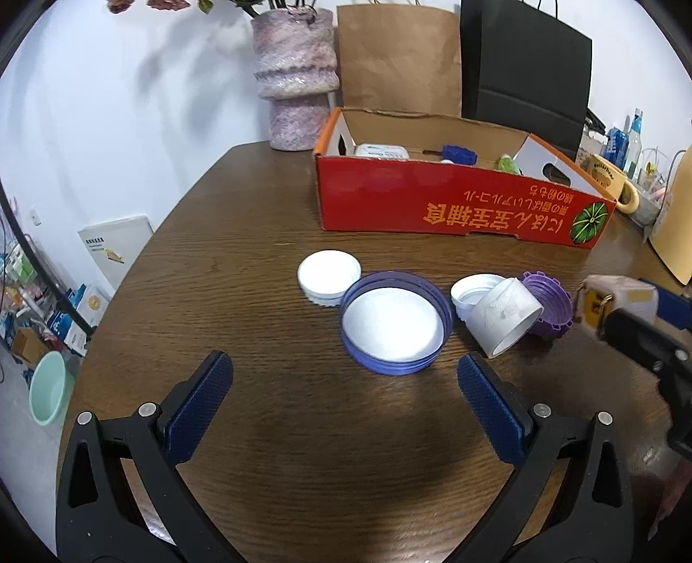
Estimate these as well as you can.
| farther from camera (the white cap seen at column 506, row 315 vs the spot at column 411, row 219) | the spot at column 411, row 219 |
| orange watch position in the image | can't see any orange watch |
